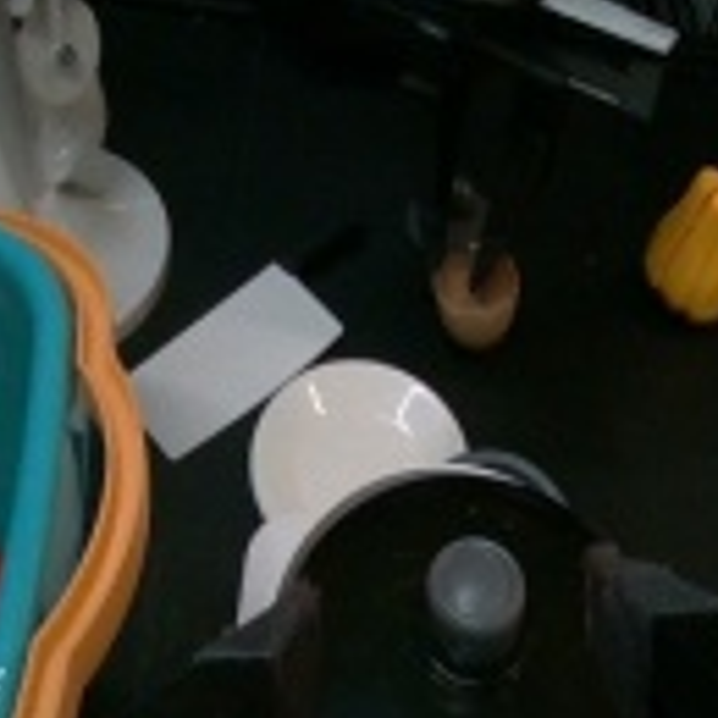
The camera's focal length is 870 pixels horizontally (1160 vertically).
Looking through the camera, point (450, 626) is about 0.220 metres away.
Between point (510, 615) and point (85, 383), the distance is 0.130 metres.
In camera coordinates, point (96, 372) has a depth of 0.256 metres.
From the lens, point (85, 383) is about 0.256 metres away.
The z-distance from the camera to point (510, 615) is 0.220 metres.
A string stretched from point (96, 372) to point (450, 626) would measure 0.115 metres.
